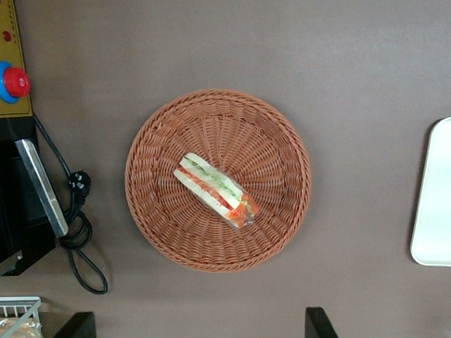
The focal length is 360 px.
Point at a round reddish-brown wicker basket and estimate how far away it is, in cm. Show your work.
Pixel: (171, 236)
Opposite edges: (125, 181), (311, 181)
Size in the image = 311 - 125 = 186 px
Actual size ≈ 29.1 cm
Distance from the camera = focal length * actual size / size in the image = 360 * 29.1 / 186 = 56.3 cm
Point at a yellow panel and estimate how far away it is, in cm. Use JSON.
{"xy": [0, 49], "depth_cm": 50.2}
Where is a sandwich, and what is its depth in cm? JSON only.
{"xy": [217, 190], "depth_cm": 52.4}
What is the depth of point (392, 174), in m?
0.621
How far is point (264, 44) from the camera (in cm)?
56.9
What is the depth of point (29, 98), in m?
0.573
